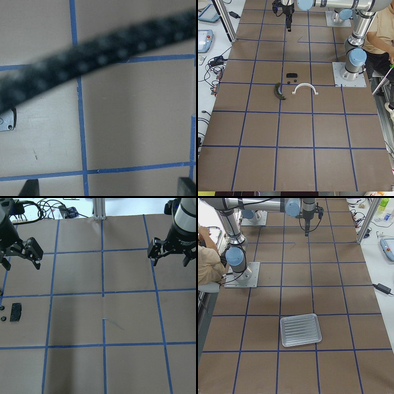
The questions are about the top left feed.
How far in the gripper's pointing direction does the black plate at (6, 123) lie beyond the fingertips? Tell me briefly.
0.299 metres more.

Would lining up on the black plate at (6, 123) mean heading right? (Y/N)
N

